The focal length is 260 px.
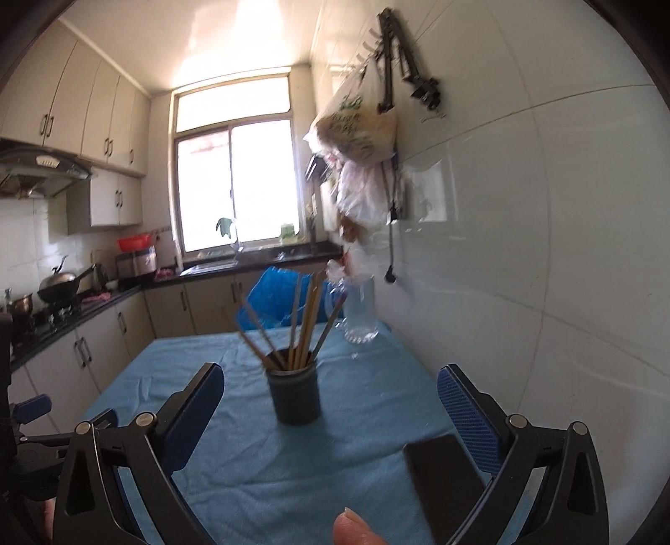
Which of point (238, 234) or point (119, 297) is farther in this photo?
point (238, 234)

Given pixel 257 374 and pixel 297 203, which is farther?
pixel 297 203

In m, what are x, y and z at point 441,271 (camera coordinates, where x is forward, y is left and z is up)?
(0.560, -0.260, 0.045)

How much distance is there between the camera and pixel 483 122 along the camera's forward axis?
0.310 m

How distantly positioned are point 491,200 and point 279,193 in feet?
6.568

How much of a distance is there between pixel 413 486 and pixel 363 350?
35.8cm

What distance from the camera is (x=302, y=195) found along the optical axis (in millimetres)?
2052

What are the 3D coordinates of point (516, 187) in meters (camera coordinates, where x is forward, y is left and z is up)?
(0.290, -0.283, 0.156)

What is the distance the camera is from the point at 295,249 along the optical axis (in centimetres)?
210.2

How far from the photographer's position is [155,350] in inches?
23.77

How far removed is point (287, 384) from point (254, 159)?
217.9cm

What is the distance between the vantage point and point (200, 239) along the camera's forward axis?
2.089m

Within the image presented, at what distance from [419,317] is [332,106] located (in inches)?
25.95

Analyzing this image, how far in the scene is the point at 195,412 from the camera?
0.246 ft

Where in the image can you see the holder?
(294, 394)

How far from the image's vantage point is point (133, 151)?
4.720 ft

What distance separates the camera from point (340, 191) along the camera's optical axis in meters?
0.810

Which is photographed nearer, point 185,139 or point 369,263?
point 369,263
